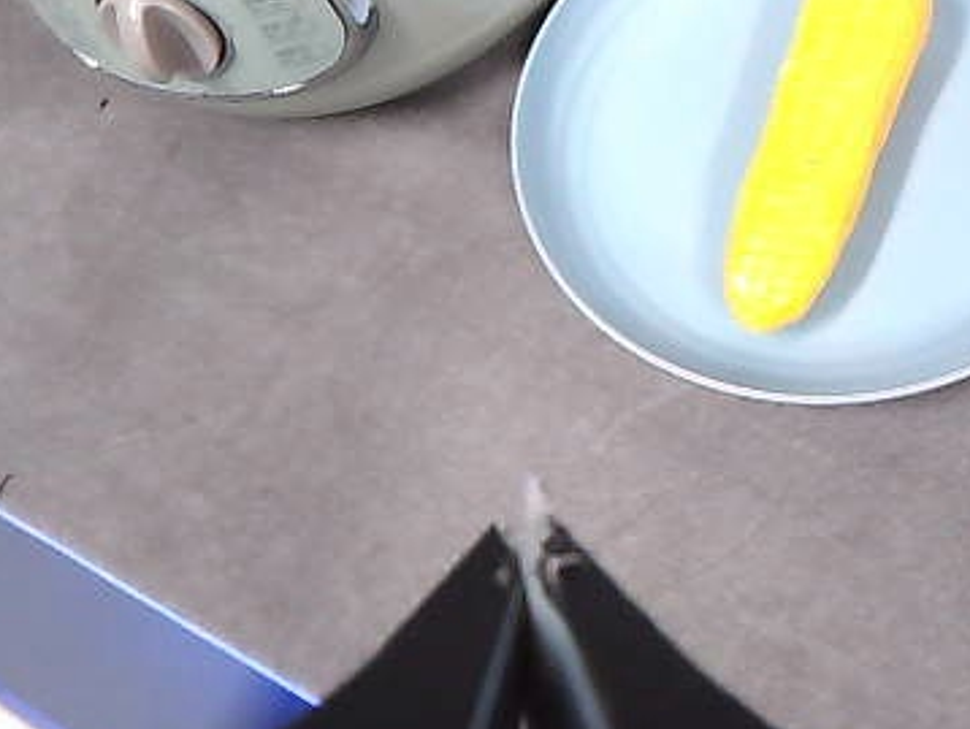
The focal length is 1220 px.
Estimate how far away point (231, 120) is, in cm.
47.3
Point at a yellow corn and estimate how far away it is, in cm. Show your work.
Location: (860, 36)
Opposite edges: (768, 119), (876, 155)
Size in the image = √((876 − 768)² + (155 − 119)²) = 114 px
Physical size ≈ 3.4 cm
Depth = focal length × physical size ÷ size in the image = 1220 × 3.4 ÷ 114 = 36.4 cm
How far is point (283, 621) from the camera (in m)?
0.385
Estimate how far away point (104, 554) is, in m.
0.410
